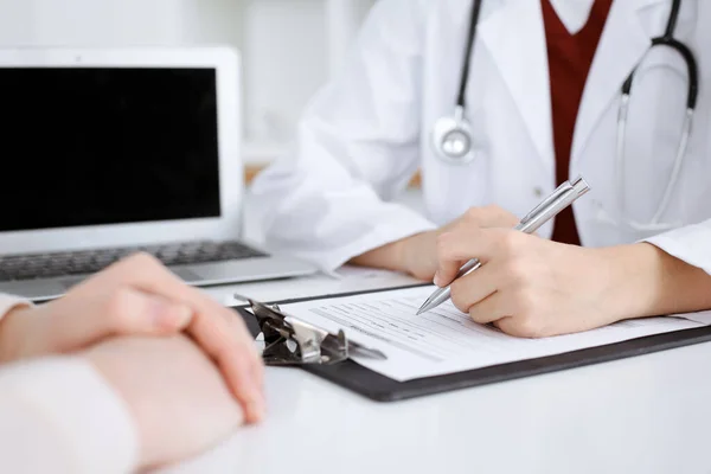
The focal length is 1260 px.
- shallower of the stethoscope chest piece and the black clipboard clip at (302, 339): the black clipboard clip
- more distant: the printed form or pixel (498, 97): pixel (498, 97)
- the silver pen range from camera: 821 mm
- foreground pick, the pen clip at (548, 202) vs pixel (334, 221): the pen clip at (548, 202)
